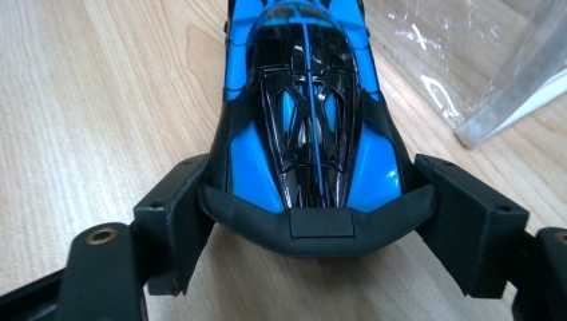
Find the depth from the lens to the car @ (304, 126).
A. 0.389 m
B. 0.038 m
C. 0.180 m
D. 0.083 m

D

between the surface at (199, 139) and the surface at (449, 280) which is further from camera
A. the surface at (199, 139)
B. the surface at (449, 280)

A

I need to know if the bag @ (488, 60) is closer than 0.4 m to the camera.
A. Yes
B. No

A

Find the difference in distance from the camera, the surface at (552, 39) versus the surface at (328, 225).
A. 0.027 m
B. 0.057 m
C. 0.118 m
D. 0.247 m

A

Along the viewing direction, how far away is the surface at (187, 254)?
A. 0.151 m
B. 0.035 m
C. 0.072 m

C

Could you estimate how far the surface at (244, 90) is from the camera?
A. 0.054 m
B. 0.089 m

B

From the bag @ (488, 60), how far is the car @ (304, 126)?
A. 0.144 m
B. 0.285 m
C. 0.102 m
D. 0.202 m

A

